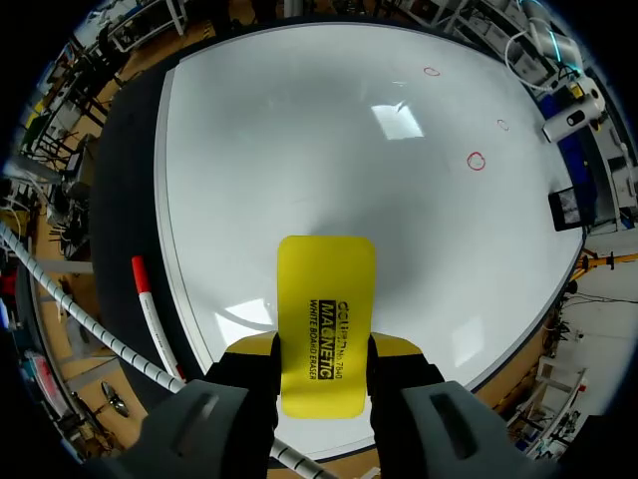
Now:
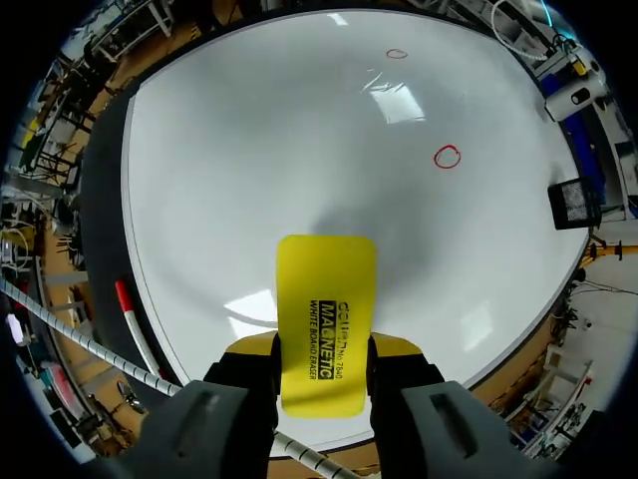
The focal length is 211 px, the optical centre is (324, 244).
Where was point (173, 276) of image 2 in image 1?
[220, 249]
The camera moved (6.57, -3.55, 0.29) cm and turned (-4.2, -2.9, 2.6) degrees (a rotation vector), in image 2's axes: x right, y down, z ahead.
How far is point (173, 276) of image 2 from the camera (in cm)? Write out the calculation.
Same point in image 1: (220, 249)
Lens distortion: too large to triangulate
Estimated depth ≈ 16.4 cm
